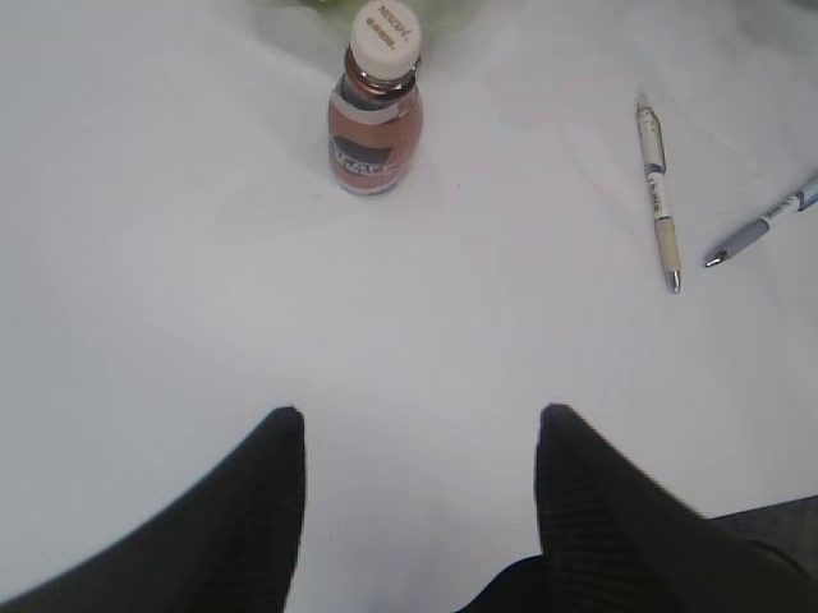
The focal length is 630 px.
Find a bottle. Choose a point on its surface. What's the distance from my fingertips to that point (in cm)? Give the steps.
Where the fingertips would meet: at (421, 451), depth ≈ 12.0 cm
Bottle: at (376, 109), depth ≈ 32.4 cm
Forward = object depth − fingertip depth = 32.4 − 12.0 = 20.4 cm
Right of the fingertips ≈ -1.9 cm
Down from the fingertips ≈ -12.3 cm
Distance = √(forward² + right² + down²) = √(20.4² + (-1.9)² + (-12.3)²) = 23.9 cm
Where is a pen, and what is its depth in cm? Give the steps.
Pixel: (648, 124)
Edge pixels: (643, 93), (676, 293)
Apparent size = √((676 − 643)² + (293 − 93)²) = 203 px
Actual size ≈ 15.3 cm
Distance = focal length × actual size ÷ apparent size = 630 × 15.3 ÷ 203 = 47.5 cm
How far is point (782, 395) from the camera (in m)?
0.453
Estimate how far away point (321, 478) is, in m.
0.410
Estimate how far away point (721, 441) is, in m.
0.443
